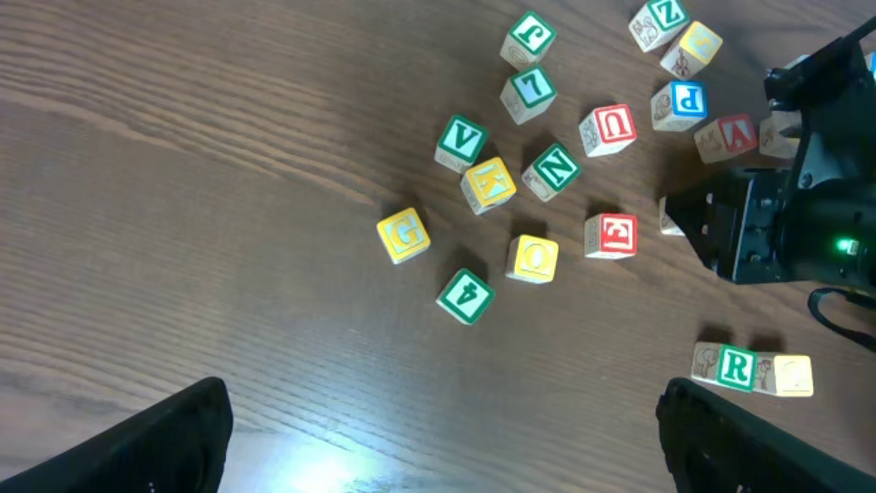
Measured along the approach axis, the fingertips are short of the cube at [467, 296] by 0.199 metres.
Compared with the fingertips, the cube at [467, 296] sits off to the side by 0.019 metres right.
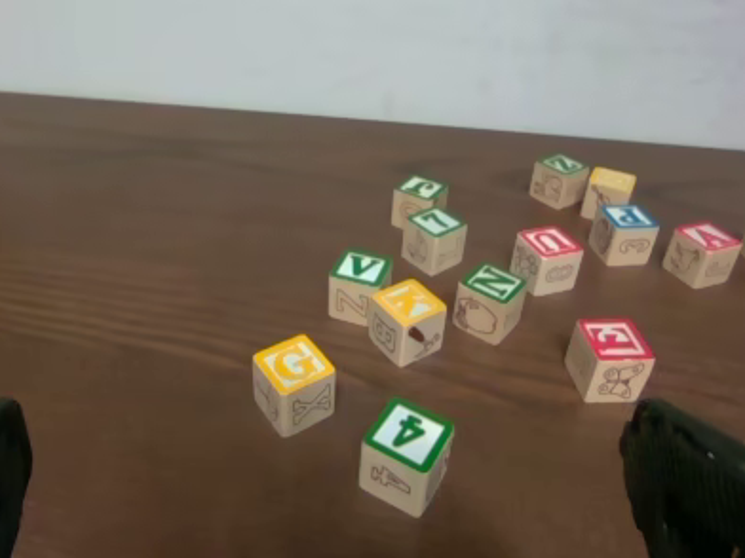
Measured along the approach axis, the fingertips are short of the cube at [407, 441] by 0.118 metres.
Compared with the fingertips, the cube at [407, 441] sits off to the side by 0.036 metres right.
